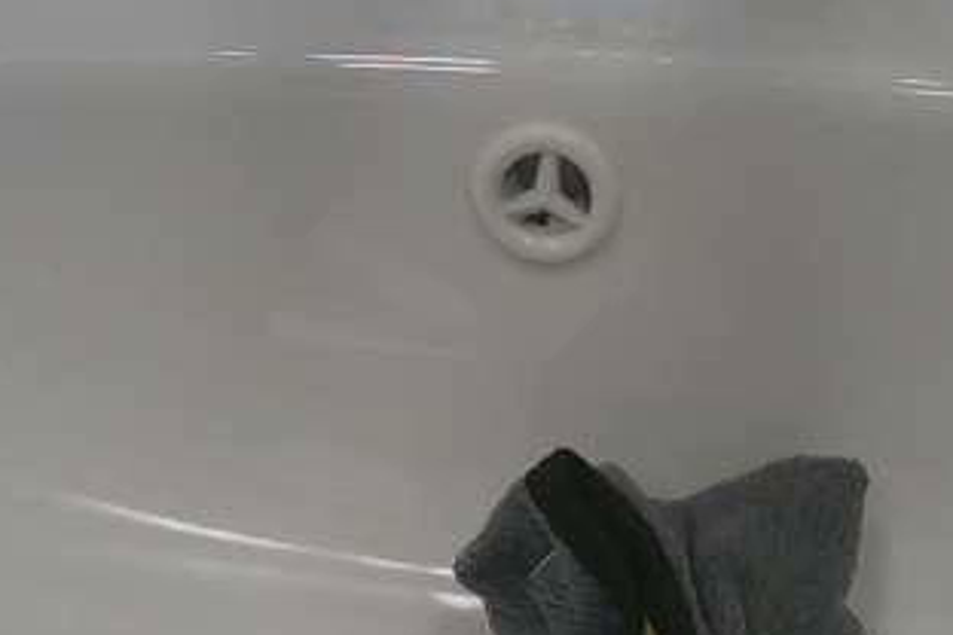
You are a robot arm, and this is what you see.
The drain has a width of 30 millimetres.
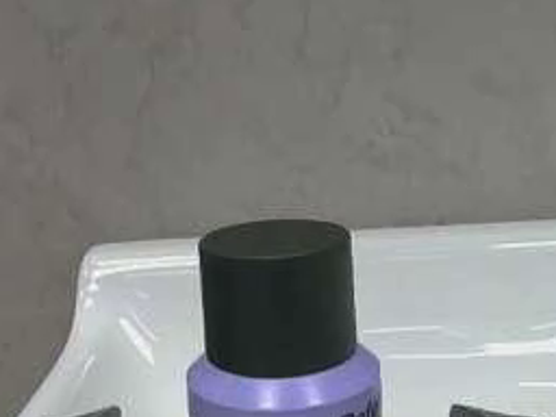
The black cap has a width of 33 millimetres.
